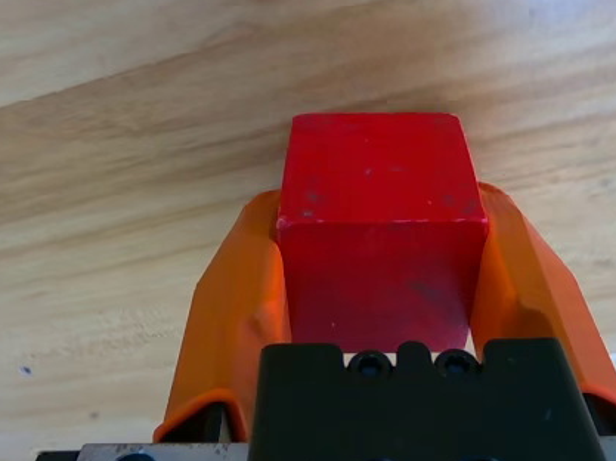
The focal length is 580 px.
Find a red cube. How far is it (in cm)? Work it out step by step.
Position in the image: (380, 219)
Endpoints: (278, 232), (486, 232)
Apparent size = 486 − 278 = 208 px
True size ≈ 4.0 cm
Depth = focal length × true size / apparent size = 580 × 4.0 / 208 = 11.2 cm
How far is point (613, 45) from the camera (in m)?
0.134
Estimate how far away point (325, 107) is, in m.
0.149
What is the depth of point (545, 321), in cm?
9.4
